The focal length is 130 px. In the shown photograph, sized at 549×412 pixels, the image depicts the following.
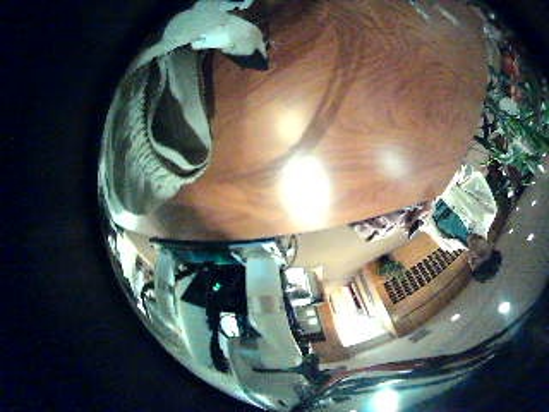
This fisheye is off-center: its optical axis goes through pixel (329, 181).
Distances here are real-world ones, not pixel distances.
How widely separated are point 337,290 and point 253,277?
6.037 metres

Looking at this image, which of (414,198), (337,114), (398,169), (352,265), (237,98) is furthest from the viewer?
(352,265)

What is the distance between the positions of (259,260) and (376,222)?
17.37 inches

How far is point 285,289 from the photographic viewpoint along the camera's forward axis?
585mm

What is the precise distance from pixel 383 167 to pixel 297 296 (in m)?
2.798

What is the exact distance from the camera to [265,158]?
109mm

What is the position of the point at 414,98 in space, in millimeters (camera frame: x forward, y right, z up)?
(108, 93, 90)

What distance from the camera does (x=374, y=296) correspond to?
3193mm

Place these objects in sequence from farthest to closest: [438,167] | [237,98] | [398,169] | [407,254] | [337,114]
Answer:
1. [407,254]
2. [438,167]
3. [398,169]
4. [337,114]
5. [237,98]

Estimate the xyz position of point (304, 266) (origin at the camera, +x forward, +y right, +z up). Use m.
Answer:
(2.372, -0.524, -1.796)

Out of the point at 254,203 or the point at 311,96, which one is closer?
the point at 311,96

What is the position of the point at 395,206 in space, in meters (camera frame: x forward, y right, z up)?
(0.239, 0.133, -0.051)

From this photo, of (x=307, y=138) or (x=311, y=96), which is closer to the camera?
(x=311, y=96)

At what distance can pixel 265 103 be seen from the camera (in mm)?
82

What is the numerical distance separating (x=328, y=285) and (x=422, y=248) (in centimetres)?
372.9

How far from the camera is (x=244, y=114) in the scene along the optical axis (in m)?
0.081

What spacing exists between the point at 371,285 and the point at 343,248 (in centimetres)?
271.6

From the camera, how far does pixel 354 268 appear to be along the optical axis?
3576mm

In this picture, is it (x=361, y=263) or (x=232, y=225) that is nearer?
(x=232, y=225)

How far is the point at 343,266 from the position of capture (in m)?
3.110

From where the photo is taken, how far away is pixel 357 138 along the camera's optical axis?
0.123m

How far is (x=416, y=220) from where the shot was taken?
48.8cm

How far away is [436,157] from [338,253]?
2.595 m
